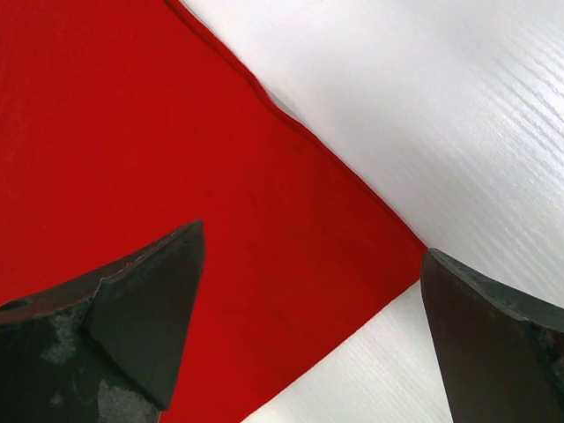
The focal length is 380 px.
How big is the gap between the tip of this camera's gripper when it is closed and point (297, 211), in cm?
8.7

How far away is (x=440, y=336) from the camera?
120 mm

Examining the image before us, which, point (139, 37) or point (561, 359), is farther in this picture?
point (139, 37)

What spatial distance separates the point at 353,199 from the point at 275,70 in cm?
9.0

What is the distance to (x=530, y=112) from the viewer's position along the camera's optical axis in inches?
6.68

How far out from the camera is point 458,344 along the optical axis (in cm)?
10.5

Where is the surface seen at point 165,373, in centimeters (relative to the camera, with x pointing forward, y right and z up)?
(11.7, -3.5, -4.9)

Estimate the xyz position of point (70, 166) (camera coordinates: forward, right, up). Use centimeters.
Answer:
(32.6, -17.1, 3.6)

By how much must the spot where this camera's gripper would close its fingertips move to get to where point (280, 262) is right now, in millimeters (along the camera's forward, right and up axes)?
(96, -11, -15)

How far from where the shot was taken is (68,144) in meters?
0.32

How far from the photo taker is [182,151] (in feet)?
0.89

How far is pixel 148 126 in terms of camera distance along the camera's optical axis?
0.28 m

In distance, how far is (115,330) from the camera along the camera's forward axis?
9.0 cm

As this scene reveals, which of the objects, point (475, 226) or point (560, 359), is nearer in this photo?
point (560, 359)

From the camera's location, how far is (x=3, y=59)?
34.8 centimetres

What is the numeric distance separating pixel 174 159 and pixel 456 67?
0.19m

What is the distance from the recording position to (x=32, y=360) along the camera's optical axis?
0.213 ft

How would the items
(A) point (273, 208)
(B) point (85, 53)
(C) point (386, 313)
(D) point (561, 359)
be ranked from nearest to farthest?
(D) point (561, 359) < (C) point (386, 313) < (A) point (273, 208) < (B) point (85, 53)

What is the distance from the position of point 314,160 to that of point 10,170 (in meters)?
0.30

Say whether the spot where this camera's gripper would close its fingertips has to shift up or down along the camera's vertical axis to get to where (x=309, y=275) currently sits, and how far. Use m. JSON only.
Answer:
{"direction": "down", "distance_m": 0.022}

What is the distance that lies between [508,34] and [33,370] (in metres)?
0.21

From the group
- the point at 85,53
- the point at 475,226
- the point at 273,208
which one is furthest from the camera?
the point at 85,53

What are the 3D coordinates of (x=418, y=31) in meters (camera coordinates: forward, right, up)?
(0.189, 0.070, 0.092)

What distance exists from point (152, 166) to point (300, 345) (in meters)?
0.16

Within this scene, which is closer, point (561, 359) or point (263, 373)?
point (561, 359)

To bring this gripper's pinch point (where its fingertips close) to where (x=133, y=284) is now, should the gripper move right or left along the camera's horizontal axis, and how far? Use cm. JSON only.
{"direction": "left", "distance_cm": 4.9}

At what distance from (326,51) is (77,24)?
0.679 ft
